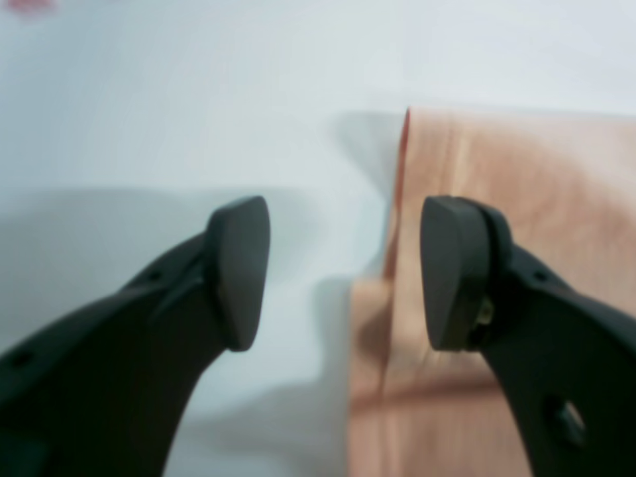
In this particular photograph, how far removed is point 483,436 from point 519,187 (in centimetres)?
11.5

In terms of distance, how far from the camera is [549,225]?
0.453ft

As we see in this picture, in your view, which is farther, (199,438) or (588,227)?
(199,438)

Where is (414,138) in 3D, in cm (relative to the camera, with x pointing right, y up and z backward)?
(3.9, 4.1, -14.2)

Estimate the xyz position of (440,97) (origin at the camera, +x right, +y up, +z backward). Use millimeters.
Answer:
(49, 56, -139)

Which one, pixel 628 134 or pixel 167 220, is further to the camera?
pixel 167 220

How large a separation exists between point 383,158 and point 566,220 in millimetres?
78

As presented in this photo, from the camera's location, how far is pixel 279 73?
0.496 feet

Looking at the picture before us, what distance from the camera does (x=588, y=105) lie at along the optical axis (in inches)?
5.03

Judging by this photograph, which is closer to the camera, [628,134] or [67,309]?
[628,134]

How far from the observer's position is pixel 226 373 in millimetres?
182

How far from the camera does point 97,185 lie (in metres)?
0.179

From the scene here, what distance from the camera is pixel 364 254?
0.516 ft

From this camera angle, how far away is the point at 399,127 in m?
0.145

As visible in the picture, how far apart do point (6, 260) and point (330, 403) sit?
0.178m

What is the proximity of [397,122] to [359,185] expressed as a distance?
0.030 meters

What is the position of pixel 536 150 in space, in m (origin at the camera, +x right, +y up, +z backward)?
(0.086, 0.035, -0.134)

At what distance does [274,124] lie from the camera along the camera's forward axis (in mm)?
155

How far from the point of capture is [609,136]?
0.128 meters

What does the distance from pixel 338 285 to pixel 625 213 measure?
4.75 inches

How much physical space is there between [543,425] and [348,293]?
0.100 meters
